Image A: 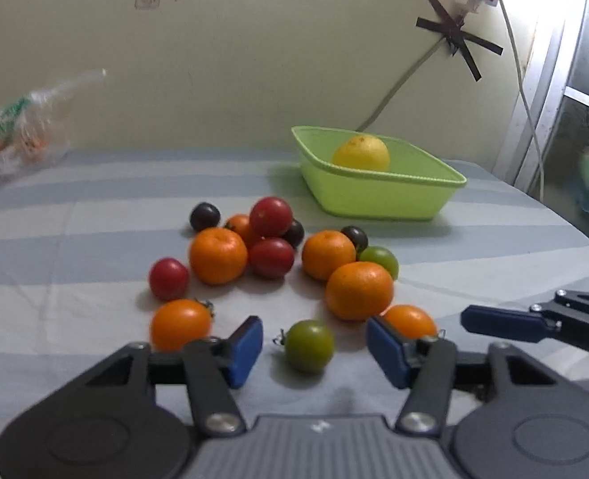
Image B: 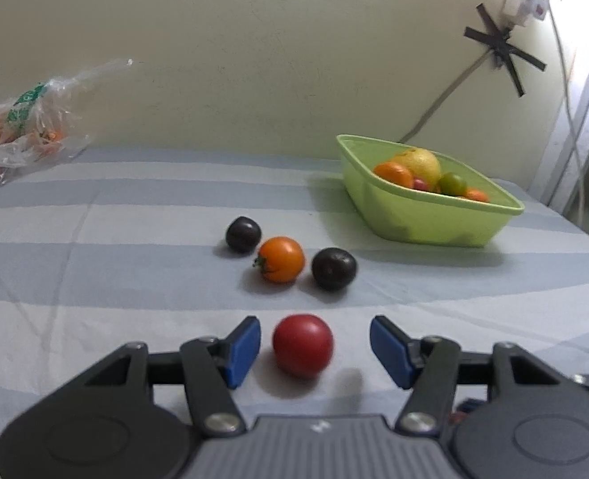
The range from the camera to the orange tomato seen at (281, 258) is 20 centimeters.
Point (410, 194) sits 23 centimeters from the camera.
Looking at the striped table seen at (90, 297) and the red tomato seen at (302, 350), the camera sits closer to the red tomato.
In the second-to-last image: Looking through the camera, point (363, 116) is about 52 centimeters away.
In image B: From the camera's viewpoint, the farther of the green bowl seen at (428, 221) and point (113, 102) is point (113, 102).
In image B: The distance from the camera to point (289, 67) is 39 centimeters.
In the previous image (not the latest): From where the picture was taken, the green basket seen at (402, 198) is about 30 centimeters away.
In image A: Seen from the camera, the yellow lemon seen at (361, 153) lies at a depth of 34 centimeters.
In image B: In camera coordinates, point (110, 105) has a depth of 36 centimeters.
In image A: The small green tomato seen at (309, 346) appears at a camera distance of 16 centimeters.
